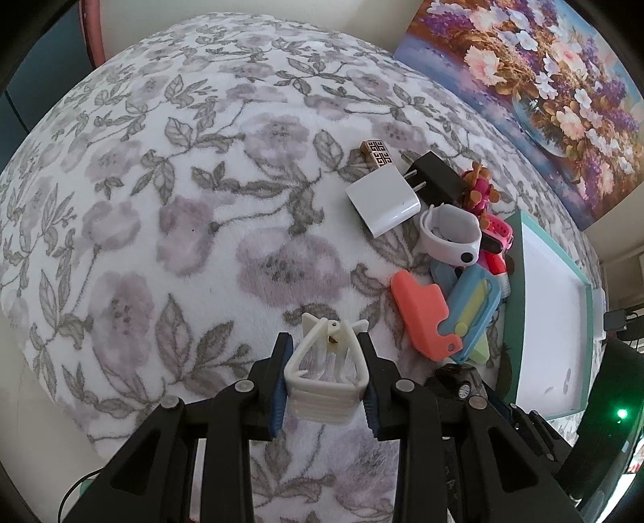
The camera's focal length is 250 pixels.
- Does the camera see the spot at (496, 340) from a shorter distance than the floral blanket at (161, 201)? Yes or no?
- No
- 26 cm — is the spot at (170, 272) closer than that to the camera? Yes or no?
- Yes
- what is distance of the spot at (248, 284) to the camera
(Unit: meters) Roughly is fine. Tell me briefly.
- From where the picture was taken, the spot at (248, 284) is about 0.16 m away.
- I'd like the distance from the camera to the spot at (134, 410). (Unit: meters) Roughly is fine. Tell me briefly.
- Relative to the camera, the spot at (134, 410) sits at a depth of 0.12 m.
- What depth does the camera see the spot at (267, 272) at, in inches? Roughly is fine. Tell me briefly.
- Along the camera's viewing axis, the spot at (267, 272) is 6 in out.
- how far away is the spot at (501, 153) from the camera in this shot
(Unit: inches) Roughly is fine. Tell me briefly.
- Relative to the camera, the spot at (501, 153) sits at a depth of 12 in.
